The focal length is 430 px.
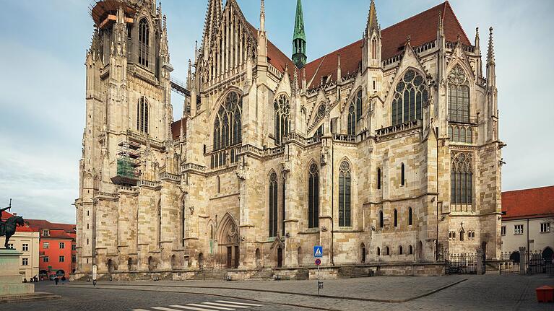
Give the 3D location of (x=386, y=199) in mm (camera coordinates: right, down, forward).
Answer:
(7662, 3075, 29809)

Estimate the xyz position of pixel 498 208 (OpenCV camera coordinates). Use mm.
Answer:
(15110, 3593, 29100)

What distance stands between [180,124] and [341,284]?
137 ft

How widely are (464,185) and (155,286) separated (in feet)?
73.7

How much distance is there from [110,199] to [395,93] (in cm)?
3390

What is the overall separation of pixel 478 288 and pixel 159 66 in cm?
5198

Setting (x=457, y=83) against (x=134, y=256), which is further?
(x=134, y=256)

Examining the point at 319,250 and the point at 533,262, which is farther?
the point at 533,262

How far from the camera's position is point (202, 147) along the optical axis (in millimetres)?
41787

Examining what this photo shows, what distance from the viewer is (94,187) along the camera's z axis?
5274 centimetres

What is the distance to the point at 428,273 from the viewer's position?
26.0 metres

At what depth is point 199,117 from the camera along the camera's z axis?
42.1 m

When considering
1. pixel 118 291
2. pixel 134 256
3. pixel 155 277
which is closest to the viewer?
pixel 118 291

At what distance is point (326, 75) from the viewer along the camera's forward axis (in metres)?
42.3

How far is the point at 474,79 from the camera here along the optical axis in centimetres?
3214

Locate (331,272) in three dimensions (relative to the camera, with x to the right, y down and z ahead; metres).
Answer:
(3.50, 7.46, 27.22)

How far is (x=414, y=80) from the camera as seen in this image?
33.0 metres

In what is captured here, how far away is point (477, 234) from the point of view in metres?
29.6

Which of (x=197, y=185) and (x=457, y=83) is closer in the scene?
(x=457, y=83)

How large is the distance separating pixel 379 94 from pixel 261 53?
1104 centimetres

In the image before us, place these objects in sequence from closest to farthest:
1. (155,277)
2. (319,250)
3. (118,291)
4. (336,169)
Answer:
(319,250), (118,291), (336,169), (155,277)

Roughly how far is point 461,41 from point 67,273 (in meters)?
66.3

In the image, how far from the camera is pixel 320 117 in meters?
39.4
